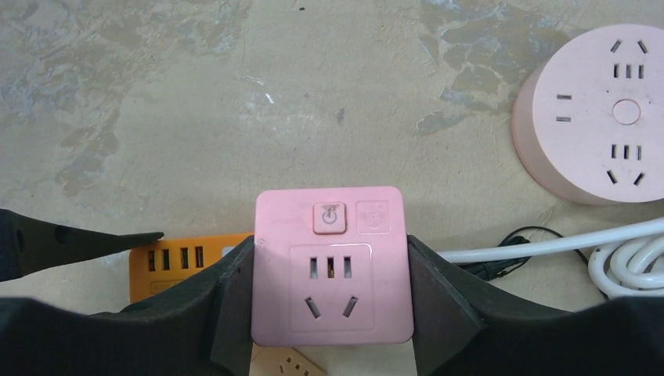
In the camera's frame, with x right, y down, z forward, what is the (x, y, z) position of the pink plug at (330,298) in m?
=> -0.003, 0.038, 0.121
Can you work out the 3D position of the orange socket strip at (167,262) relative to the camera? Please use x right, y down, z forward and give the numbers in m.
=> -0.104, 0.042, 0.205
xyz of the round pink socket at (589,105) relative to the camera, in m, axes x right, y down, z forward.
=> 0.139, -0.048, 0.186
